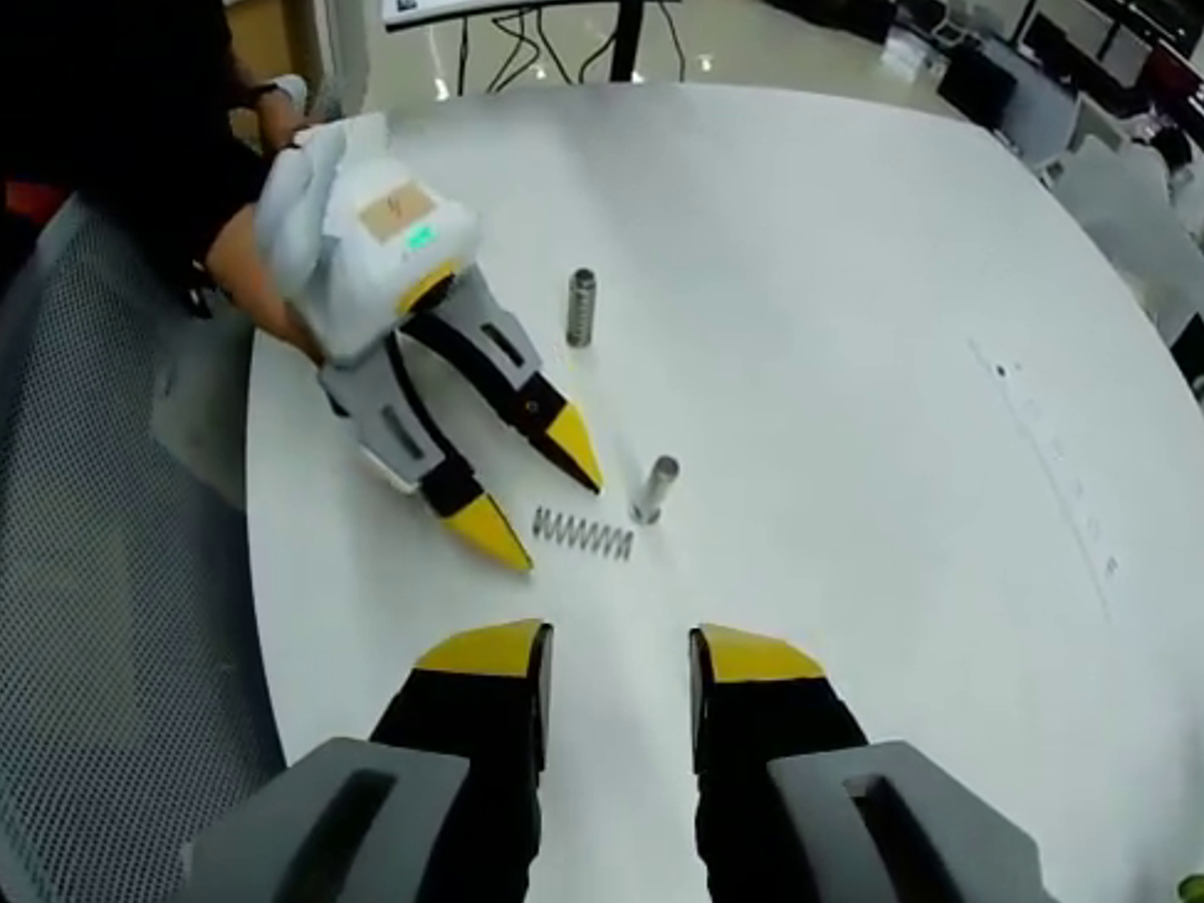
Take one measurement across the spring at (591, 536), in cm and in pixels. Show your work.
Physical span ≈ 5.2 cm
Opposite edges: (535, 521), (630, 547)
Apparent span = √((630 − 535)² + (547 − 521)²) = 98 px
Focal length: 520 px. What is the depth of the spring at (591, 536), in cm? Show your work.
Distance = focal length × physical span ÷ apparent span = 520 × 5.2 ÷ 98 = 27.6 cm
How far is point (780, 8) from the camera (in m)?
3.622
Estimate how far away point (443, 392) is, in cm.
30.4
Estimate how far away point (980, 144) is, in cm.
69.3
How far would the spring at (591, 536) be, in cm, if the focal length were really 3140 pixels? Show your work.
Distance = focal length × physical span ÷ apparent span = 3140 × 5.2 ÷ 98 = 166.6 cm
